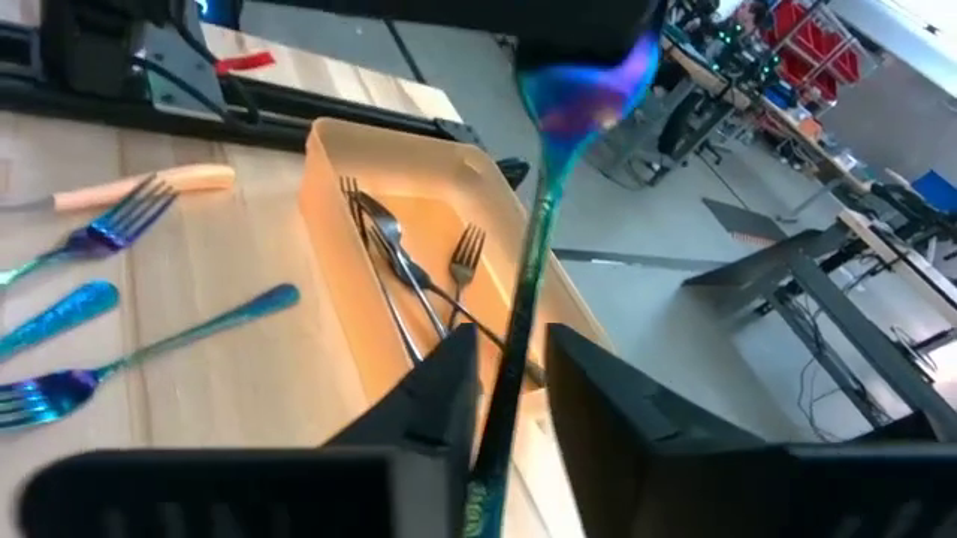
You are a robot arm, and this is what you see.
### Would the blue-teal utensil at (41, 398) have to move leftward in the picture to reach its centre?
no

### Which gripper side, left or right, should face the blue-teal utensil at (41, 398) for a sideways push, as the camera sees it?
left

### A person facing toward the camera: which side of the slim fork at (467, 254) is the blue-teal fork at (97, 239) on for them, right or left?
right

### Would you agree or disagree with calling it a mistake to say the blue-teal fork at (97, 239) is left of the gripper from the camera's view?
disagree

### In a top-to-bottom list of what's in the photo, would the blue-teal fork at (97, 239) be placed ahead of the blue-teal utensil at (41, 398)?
yes

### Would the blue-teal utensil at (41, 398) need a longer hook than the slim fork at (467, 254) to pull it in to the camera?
no

